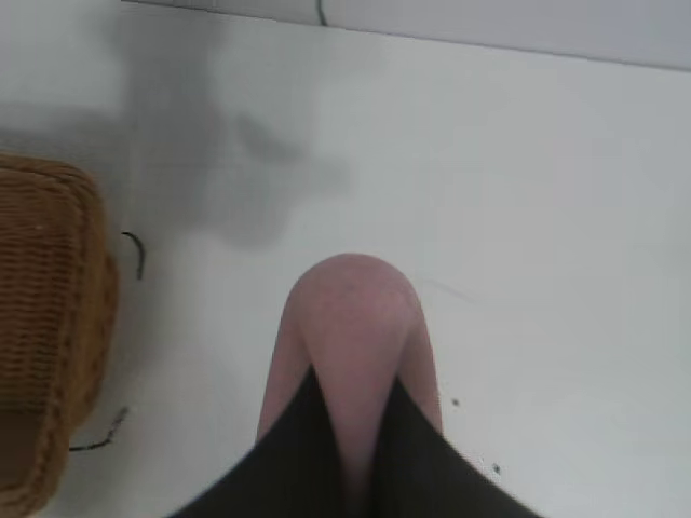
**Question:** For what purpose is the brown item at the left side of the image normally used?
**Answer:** Holding or carrying items

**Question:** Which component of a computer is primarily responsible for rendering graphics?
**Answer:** The graphics processing unit (GPU)

**Question:** distance from camera to the spot at pixel column 513, row 179? Answer in a sentence.
**Answer:** That's 393 millimeters.

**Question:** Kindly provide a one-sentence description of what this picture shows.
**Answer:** The picture shows a white surface with a brown woven basket partly visible on the left, a few small dark marks or bits, and pinkish gripper fingers extending from the bottom edge.

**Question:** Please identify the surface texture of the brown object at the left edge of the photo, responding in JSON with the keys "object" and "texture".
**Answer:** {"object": "basket", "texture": "woven"}

**Question:** Give me the depth of the spot at pixel column 609, row 148. Tell me briefly.
**Answer:** Somewhere near 393 millimeters.

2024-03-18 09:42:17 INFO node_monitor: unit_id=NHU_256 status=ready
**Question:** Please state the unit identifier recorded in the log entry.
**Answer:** NHU_256

**Question:** Tell me how far into the scene the basket at column 49, row 323 sits, measured from the camera. Tell me briefly.
**Answer:** Roughly 383 millimeters from the viewpoint.

